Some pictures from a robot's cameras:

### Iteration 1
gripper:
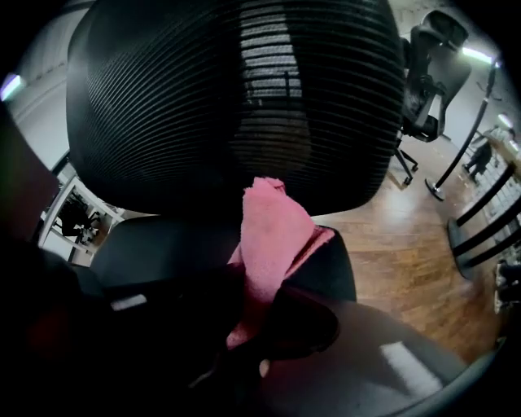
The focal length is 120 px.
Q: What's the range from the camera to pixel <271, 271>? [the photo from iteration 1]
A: From where the picture was taken, pixel <271, 271> is about 86mm away.

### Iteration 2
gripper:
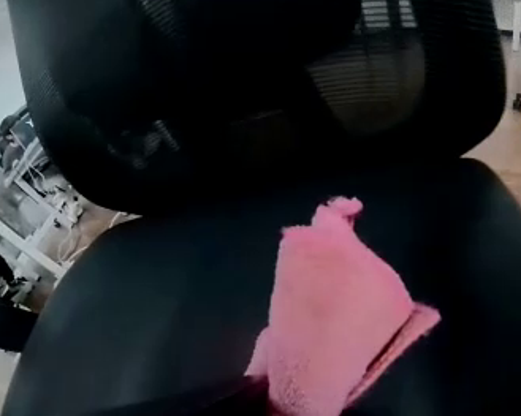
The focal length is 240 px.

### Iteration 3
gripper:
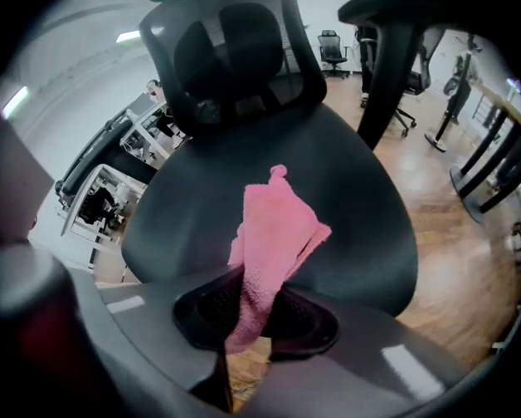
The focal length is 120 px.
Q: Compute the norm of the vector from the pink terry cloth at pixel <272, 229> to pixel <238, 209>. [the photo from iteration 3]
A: A string stretched from the pink terry cloth at pixel <272, 229> to pixel <238, 209> would measure 65mm.
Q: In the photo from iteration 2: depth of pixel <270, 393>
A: The depth at pixel <270, 393> is 75mm.
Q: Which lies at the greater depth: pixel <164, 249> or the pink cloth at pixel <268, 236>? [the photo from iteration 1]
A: Of pixel <164, 249> and the pink cloth at pixel <268, 236>, the one sitting further away is pixel <164, 249>.
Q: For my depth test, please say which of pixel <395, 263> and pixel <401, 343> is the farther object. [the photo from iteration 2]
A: Of pixel <395, 263> and pixel <401, 343>, the one farther from the camera is pixel <395, 263>.
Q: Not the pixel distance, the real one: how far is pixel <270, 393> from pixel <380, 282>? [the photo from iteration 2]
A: Pixel <270, 393> and pixel <380, 282> are 63mm apart.
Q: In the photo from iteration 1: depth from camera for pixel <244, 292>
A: Pixel <244, 292> lies at roughly 88mm from the camera.
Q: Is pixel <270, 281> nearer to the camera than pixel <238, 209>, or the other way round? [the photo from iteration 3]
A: Pixel <238, 209> and pixel <270, 281> differ in depth, and the closer of them is pixel <270, 281>.
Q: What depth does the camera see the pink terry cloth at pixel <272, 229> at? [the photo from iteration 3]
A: The distance between the lens and the pink terry cloth at pixel <272, 229> is 91mm.
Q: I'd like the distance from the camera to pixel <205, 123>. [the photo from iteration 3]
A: Pixel <205, 123> lies at roughly 334mm from the camera.
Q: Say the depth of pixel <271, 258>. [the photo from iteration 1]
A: Relative to the camera, pixel <271, 258> sits at a depth of 89mm.
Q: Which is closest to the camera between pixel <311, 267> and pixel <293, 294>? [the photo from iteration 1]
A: Looking at pixel <311, 267> and pixel <293, 294>, what sits nearer the lens is pixel <293, 294>.
